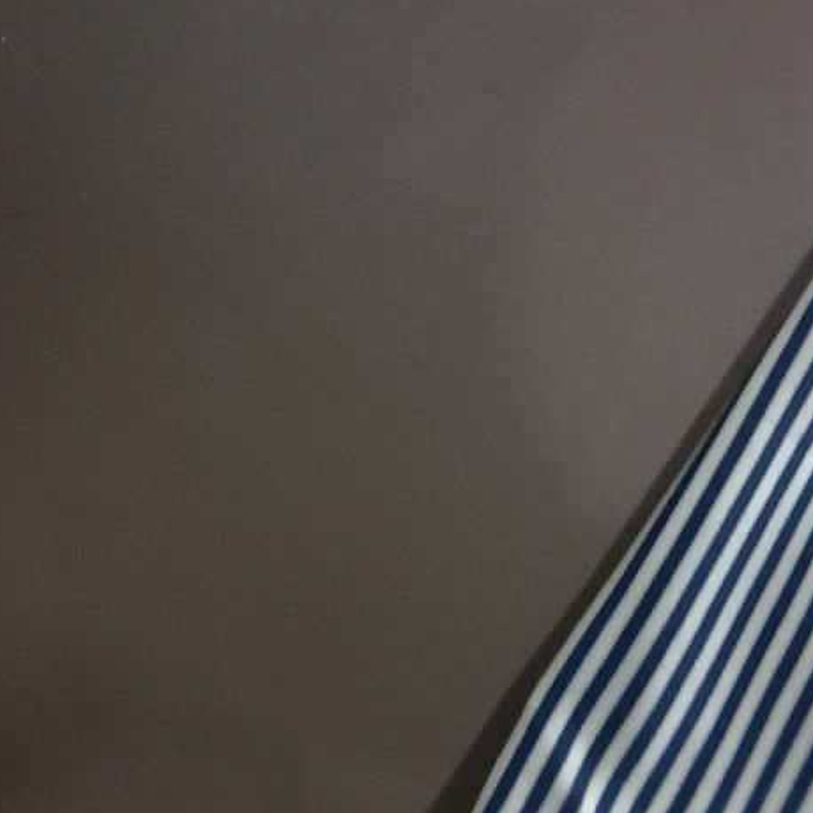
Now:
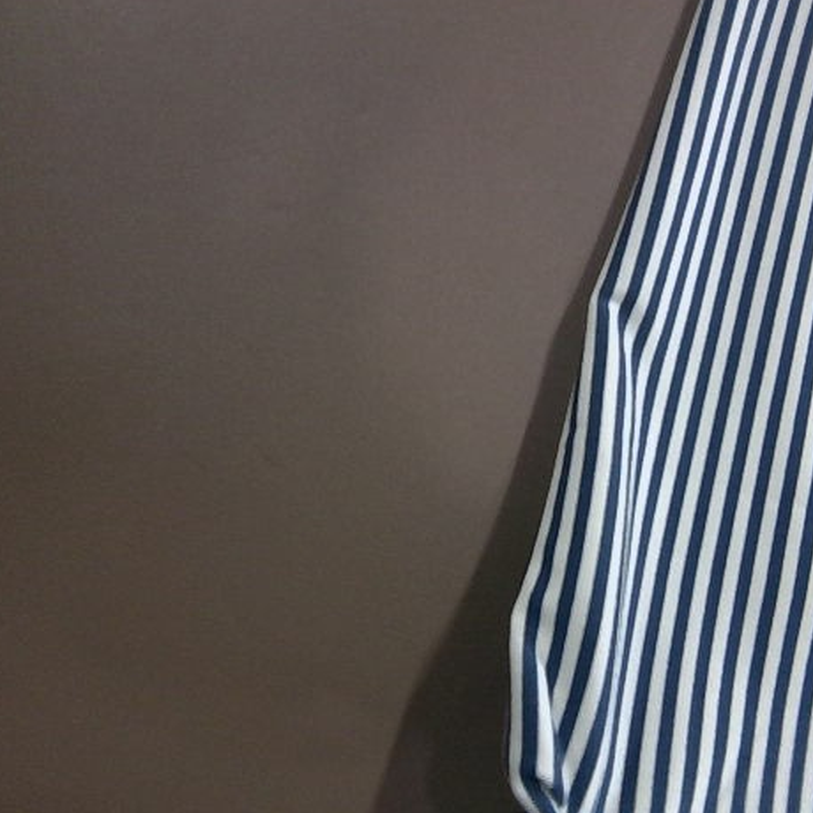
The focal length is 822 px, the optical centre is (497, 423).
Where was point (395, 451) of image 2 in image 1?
[552, 382]
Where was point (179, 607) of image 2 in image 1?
[279, 487]
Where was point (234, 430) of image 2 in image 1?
[385, 314]
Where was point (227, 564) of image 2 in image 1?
[341, 456]
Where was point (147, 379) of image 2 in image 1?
[307, 236]
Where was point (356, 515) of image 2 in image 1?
[493, 440]
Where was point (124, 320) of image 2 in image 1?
[298, 169]
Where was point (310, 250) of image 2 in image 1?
[514, 143]
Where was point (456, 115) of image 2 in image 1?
[709, 39]
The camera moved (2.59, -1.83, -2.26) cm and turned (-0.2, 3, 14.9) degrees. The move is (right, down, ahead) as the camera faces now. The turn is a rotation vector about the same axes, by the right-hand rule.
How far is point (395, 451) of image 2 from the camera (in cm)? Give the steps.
Same point in image 1: (552, 382)
Lens distortion: small
Corrected for the turn = (552, 382) rotated by (0.2, -3, -14.9) degrees = (497, 372)
Parallax in x = 497 - 395 = 102 px
Pixels from centre = 497 - 497 = 0 px
Depth = (focal length * move right - pixels from centre * move ahead) / parallax = (822 * 2.59 - 0 * (-2.26)) / 102 = (2128.98 - 0) / 102 = 2128.98 / 102 = 20.9 cm
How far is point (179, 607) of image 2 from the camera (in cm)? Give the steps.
Same point in image 1: (279, 487)
Lens distortion: small
Corrected for the turn = (279, 487) rotated by (0.2, -3, -14.9) degrees = (257, 545)
Parallax in x = 257 - 179 = 78 px
Pixels from centre = 257 - 497 = -240 px
Depth = (focal length * move right - pixels from centre * move ahead) / parallax = (822 * 2.59 - (-240) * (-2.26)) / 78 = (2128.98 - 542.4) / 78 = 1586.58 / 78 = 20.3 cm
